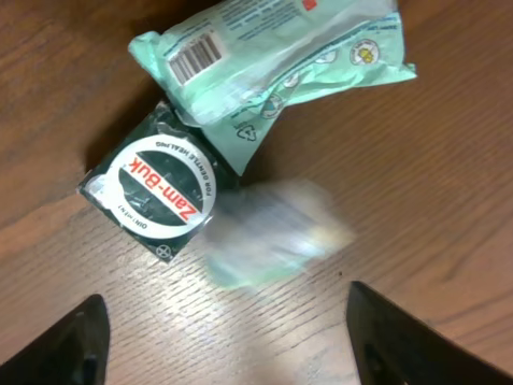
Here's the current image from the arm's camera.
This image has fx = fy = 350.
The small barcode located at (198,55) within 20 centimeters of the fingers' ends?
A. Yes
B. No
Answer: A
